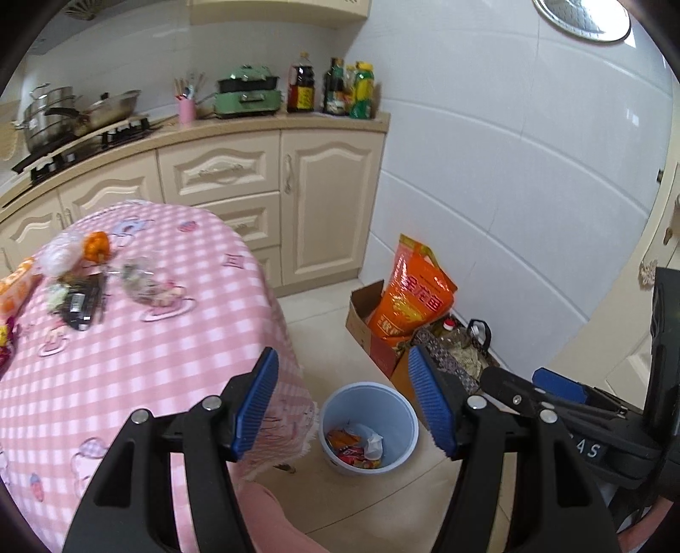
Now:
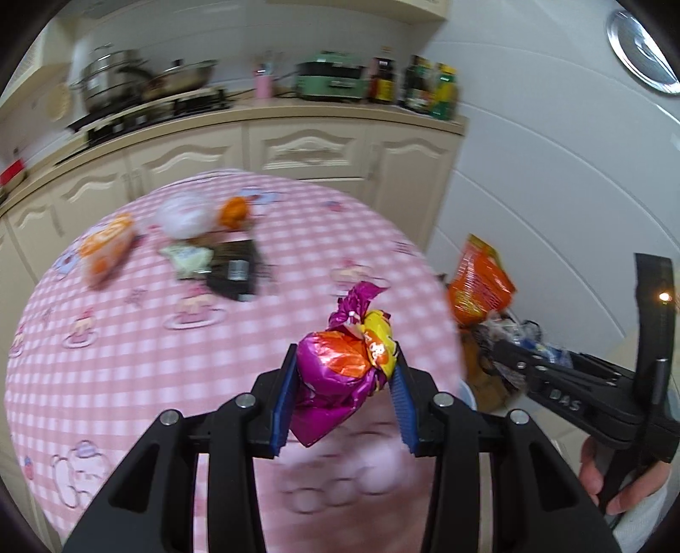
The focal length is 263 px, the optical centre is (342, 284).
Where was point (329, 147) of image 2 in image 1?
[240, 164]
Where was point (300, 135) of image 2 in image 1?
[209, 155]
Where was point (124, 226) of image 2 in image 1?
[26, 269]
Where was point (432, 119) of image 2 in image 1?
[348, 120]
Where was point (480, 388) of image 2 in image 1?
hidden
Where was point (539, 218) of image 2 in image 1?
[471, 206]
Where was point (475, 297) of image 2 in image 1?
[413, 300]
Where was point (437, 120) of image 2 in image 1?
[355, 120]
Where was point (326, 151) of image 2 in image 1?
[238, 169]
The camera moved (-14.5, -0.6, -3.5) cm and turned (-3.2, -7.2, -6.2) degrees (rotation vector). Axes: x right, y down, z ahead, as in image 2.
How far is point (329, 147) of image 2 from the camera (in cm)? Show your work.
Match in image 1: (240, 164)
Lens distortion: too large to triangulate
Estimated depth ≈ 77.8 cm
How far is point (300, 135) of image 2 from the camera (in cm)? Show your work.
Match in image 1: (209, 155)
Lens distortion: too large to triangulate
Estimated depth ≈ 71.9 cm
